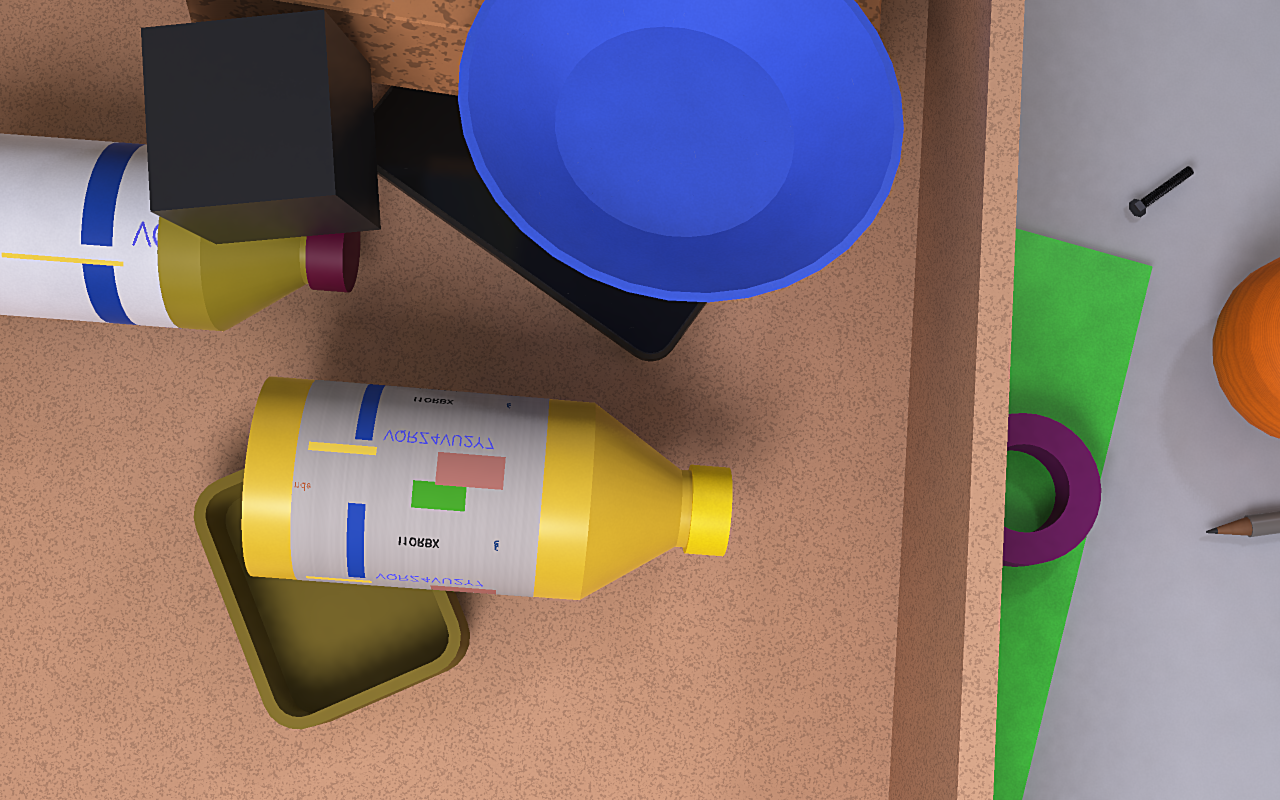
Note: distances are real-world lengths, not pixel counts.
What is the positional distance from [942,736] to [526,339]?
8.47 inches

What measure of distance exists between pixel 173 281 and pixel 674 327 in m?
0.179

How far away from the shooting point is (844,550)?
0.557 meters

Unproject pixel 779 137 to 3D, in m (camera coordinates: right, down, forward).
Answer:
(0.045, -0.085, 0.490)

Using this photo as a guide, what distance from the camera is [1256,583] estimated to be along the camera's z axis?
560mm

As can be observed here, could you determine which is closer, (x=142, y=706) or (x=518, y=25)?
(x=518, y=25)

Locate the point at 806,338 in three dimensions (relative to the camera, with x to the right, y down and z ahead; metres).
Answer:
(0.063, -0.023, 0.569)

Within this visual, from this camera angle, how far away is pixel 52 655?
0.551 meters

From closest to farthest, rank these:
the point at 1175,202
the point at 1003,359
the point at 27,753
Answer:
the point at 1003,359 → the point at 27,753 → the point at 1175,202

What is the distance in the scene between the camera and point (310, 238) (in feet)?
1.728

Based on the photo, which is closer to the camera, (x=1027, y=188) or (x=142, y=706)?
(x=142, y=706)

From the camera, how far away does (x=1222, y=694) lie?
554 mm

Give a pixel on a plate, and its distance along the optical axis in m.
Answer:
(683,136), 0.486 m

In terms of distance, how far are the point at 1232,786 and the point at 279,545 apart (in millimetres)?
350

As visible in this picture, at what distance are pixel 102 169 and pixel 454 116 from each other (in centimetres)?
13.1

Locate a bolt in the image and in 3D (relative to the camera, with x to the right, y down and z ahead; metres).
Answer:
[1159,192], at (0.199, -0.080, 0.579)

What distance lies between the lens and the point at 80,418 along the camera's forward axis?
0.565 m

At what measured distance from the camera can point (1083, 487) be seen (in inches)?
21.42

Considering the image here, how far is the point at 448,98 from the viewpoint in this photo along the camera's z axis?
0.575 meters
